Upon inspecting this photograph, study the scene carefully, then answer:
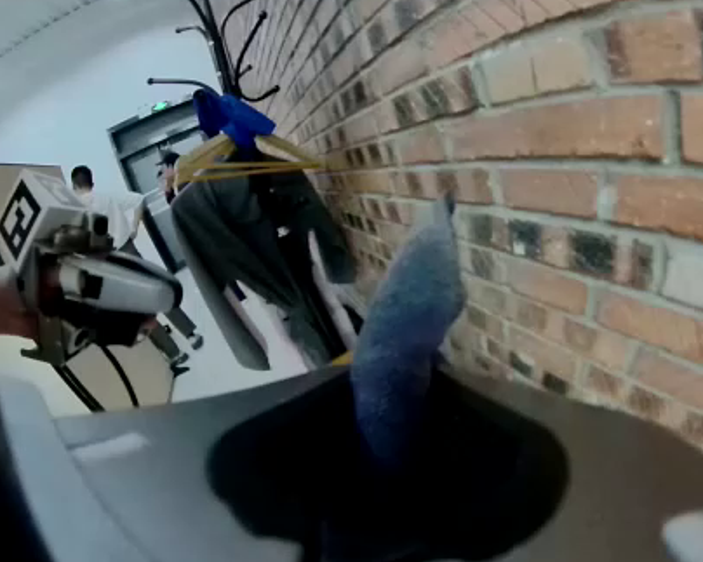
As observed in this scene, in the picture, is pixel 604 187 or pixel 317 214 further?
pixel 317 214

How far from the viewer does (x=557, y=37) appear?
4.50 inches

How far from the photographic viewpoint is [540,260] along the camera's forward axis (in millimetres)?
255

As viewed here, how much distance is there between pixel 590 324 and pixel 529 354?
13.5 centimetres

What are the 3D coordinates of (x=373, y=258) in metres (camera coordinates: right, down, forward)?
(0.063, -0.066, 0.766)

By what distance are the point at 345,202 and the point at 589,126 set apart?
66.3 cm

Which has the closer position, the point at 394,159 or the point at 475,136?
the point at 475,136

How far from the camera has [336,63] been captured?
41.4cm

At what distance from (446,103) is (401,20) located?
134 millimetres

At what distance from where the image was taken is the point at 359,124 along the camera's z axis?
0.461 m

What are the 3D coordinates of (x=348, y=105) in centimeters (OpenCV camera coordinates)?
(-1.3, -35.1, 45.9)

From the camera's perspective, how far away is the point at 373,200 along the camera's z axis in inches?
22.68

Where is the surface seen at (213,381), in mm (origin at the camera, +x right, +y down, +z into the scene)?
(-1052, 777, 1897)

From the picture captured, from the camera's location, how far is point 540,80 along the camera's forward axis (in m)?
0.151

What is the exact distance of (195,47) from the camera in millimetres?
3146

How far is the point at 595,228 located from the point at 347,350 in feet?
3.048

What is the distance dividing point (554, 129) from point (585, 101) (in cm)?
3.9

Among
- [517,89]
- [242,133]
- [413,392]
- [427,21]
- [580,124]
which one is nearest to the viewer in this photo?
[413,392]

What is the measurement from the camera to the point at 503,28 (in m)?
0.146

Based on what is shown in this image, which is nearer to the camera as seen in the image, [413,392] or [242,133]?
[413,392]

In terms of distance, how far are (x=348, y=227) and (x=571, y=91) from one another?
0.723 metres

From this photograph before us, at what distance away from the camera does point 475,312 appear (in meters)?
0.429

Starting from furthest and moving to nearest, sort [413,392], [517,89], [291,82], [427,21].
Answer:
1. [291,82]
2. [427,21]
3. [517,89]
4. [413,392]
